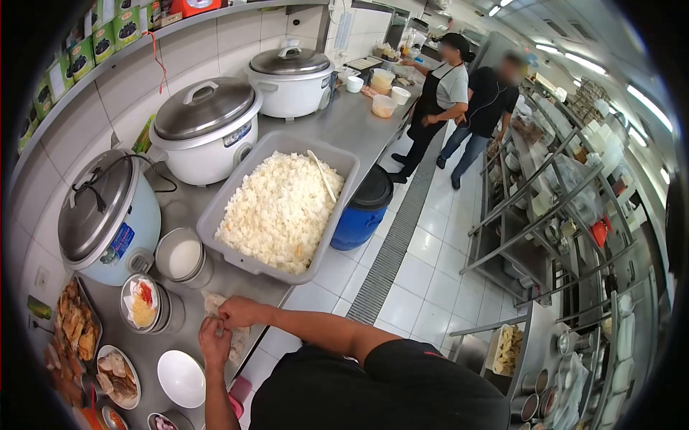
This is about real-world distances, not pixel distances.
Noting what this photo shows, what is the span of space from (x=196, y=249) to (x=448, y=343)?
1825 mm

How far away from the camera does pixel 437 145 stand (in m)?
2.73

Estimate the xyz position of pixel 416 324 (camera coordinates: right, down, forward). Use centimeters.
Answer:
(54.3, 78.7, 150.7)

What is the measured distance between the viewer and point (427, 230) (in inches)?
77.37

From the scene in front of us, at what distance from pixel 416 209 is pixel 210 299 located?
1.93m

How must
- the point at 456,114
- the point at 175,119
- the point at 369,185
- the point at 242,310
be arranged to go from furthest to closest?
the point at 456,114, the point at 369,185, the point at 175,119, the point at 242,310

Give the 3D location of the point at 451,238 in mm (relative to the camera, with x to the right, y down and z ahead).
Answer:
(1034, 162, 1992)

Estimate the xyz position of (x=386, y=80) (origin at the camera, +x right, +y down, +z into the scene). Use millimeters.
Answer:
(275, -953, 1251)

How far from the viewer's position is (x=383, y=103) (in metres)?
1.14

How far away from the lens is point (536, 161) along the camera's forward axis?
1.80 meters

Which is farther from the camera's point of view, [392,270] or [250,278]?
[392,270]

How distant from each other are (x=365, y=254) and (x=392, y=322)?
1.874 ft

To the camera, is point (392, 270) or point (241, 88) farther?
point (392, 270)

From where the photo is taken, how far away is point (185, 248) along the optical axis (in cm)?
50.5

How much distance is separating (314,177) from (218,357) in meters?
0.60

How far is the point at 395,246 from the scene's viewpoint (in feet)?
6.02

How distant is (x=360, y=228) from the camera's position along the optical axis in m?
1.32

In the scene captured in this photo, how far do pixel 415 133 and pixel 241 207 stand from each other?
1684 millimetres

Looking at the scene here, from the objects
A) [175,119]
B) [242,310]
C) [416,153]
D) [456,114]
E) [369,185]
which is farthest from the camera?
[416,153]

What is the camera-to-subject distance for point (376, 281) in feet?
5.43

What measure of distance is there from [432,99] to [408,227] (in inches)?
45.23

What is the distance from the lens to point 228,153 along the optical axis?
2.153 ft
